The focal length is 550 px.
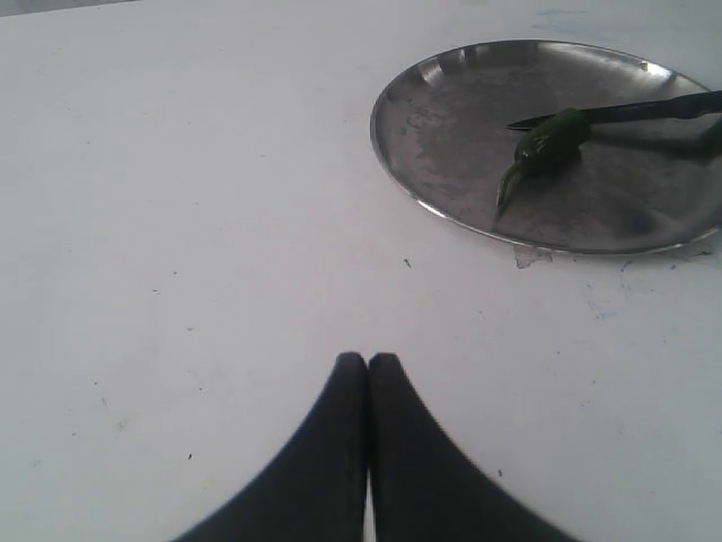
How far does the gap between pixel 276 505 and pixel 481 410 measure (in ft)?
0.631

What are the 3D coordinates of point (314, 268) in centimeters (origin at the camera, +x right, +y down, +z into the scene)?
(-2.5, 1.2, 31.1)

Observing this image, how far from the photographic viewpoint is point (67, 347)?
0.274 meters

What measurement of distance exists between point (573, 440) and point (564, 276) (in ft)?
0.324

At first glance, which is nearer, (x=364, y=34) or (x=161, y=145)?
(x=161, y=145)

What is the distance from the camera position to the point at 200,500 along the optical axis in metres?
0.217

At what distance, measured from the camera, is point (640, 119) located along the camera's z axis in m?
0.400

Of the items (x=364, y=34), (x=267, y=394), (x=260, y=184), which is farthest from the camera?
(x=364, y=34)

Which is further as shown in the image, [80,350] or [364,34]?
[364,34]

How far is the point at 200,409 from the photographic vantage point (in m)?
0.246

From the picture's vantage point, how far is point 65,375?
26.1 centimetres

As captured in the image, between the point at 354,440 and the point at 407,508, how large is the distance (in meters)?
0.019

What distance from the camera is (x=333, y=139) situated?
414 mm

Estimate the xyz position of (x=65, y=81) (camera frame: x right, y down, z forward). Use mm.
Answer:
(-257, -144, 493)

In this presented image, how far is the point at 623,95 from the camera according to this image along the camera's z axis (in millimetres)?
440

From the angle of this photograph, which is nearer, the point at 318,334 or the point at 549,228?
the point at 318,334

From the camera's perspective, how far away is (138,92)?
477 millimetres

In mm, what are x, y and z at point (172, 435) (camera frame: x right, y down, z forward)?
(-79, 80, 237)

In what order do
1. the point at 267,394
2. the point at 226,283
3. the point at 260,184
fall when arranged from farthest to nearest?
the point at 260,184, the point at 226,283, the point at 267,394

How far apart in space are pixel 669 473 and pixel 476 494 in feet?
0.642

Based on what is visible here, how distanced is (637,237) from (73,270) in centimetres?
32.1

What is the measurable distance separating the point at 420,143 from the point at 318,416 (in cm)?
33.2

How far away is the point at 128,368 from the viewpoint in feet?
0.864
